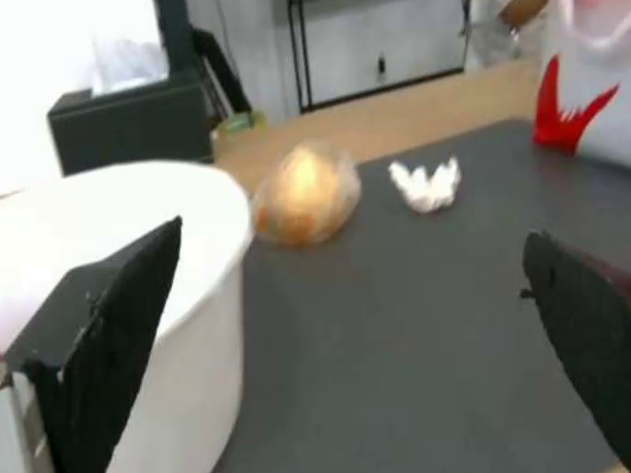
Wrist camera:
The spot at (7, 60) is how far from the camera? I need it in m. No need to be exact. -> It's about 0.65 m away.
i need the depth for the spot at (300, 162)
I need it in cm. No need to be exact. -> The depth is 42 cm.
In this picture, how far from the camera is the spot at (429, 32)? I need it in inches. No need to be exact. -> 144 in, roughly.
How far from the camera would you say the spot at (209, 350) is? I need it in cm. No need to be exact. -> It's roughly 21 cm from the lens.
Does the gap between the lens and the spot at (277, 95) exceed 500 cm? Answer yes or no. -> no
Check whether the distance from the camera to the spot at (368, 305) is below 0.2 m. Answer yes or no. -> no
